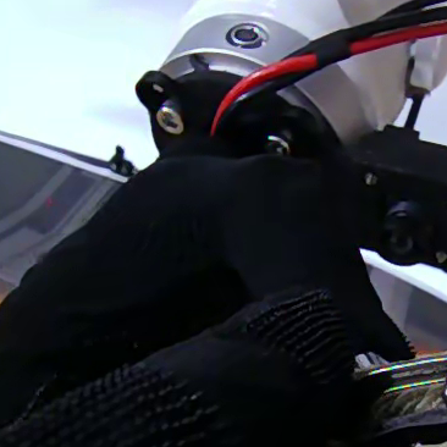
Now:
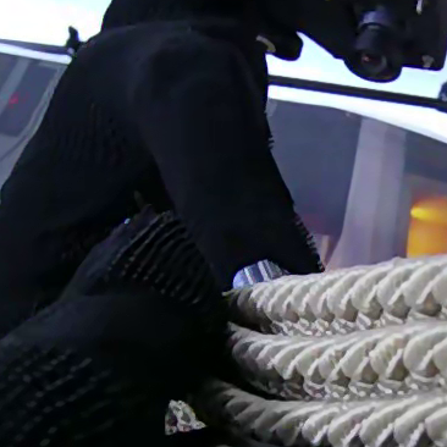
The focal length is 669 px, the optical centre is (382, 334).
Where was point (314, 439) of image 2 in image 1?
moved
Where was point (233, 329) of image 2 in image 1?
moved
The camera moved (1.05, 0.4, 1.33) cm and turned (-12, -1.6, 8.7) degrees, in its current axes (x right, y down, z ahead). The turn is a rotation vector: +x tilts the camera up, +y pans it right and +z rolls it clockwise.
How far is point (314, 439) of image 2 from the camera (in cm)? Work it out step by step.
Same point in image 1: it moved, so can't triangulate
Depth ≈ 8.1 cm
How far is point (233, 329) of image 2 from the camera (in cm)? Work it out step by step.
Same point in image 1: it moved, so can't triangulate
Depth ≈ 9.0 cm
